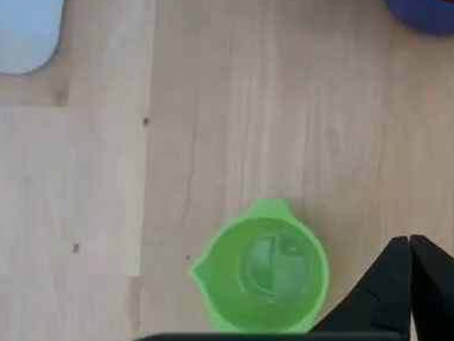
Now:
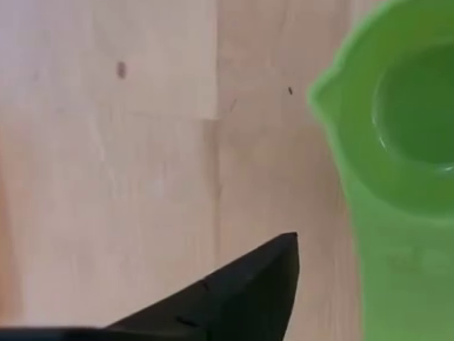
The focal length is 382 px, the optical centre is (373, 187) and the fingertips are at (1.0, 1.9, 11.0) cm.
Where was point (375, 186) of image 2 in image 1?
[230, 317]
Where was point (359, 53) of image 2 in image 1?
[221, 243]
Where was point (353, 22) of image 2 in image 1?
[226, 215]
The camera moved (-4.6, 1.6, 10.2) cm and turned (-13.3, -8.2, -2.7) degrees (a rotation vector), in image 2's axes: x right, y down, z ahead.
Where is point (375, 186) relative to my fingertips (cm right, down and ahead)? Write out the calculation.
Same point in image 1: (230, 317)
Lens distortion: small
Without the rotation = (230, 317) rotated by (13.3, 8.2, 2.7) degrees = (291, 215)
Disparity in x = 291 - 375 = -84 px
Pixels from centre = 291 - 373 = -82 px
Depth = (focal length * move right - pixels from centre * move ahead) / disparity = (382 * (-4.6) - (-82) * 10.2) / (-84) = (-1757.2 - (-836.4)) / (-84) = -920.8 / (-84) = 11.0 cm
Right of the camera = (x - centre x) * depth / focal length = (375 - 373) * 11.0 / 382 = 0.1 cm
Down from the camera = (y - centre y) * depth / focal length = (186 - 187) * 11.0 / 382 = 0.0 cm
From the fingertips = (right, down, depth) - fingertips = (0.1, 0.0, 11.0) - (1.0, 1.9, 11.0) = (-0.9, -1.9, 0.0) cm
Would the fingertips close on that exact spot? no
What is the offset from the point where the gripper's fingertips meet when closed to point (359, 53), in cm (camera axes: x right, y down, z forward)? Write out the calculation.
Same point in image 1: (221, 243)
Lens distortion: small
Without the rotation = (221, 243) rotated by (13.3, 8.2, 2.7) degrees = (282, 148)
Disparity in y = 148 - 53 = 95 px
Pixels from centre = 148 - 187 = -39 px
Depth = (focal length * move down - pixels from centre * move ahead) / disparity = (382 * 1.6 - (-39) * 10.2) / 95 = (611.2 - (-397.8)) / 95 = 1009 / 95 = 10.6 cm
Right of the camera = (x - centre x) * depth / focal length = (359 - 373) * 10.6 / 382 = -0.4 cm
Down from the camera = (y - centre y) * depth / focal length = (53 - 187) * 10.6 / 382 = -3.7 cm
From the fingertips = (right, down, depth) - fingertips = (-0.4, -3.7, 10.6) - (1.0, 1.9, 11.0) = (-1.4, -5.6, -0.4) cm
Would the fingertips close on that exact spot? no
